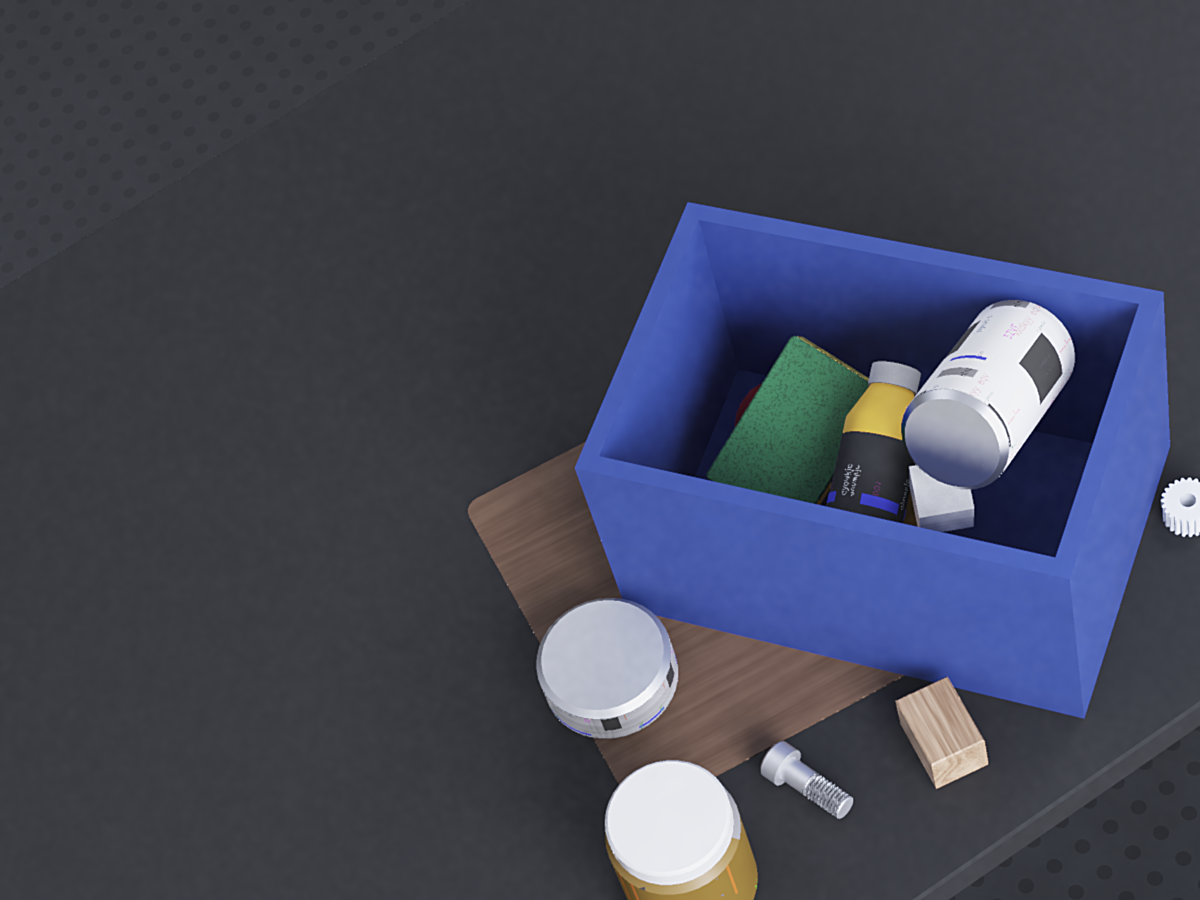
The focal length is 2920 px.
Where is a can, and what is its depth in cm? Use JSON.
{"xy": [988, 394], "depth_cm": 166.2}
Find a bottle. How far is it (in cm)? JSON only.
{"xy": [876, 447], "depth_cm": 174.1}
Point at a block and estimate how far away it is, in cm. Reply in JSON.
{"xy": [939, 504], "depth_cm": 171.2}
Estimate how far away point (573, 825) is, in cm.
179.0
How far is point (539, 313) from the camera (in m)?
2.004
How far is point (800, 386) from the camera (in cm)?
179.7
